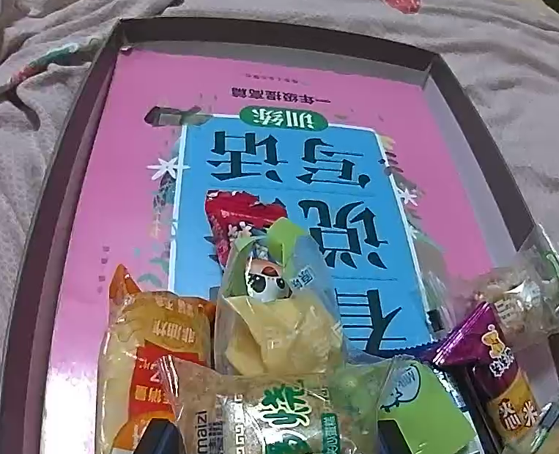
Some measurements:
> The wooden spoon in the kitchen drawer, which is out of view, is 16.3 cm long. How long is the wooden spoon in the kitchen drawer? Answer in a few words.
16.3 cm long
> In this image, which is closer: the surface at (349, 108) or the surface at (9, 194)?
The surface at (9, 194) is closer to the camera.
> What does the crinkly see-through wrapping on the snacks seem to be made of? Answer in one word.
Plastic
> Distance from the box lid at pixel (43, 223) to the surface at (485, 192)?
23.0 cm or so.
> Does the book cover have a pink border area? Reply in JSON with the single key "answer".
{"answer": "yes"}
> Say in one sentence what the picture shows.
Several wrapped snacks lie on a pink and blue book with Chinese writing, inside a shallow dark-rimmed box or tray on a pale cloth.
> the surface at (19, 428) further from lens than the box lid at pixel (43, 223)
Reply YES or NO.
NO
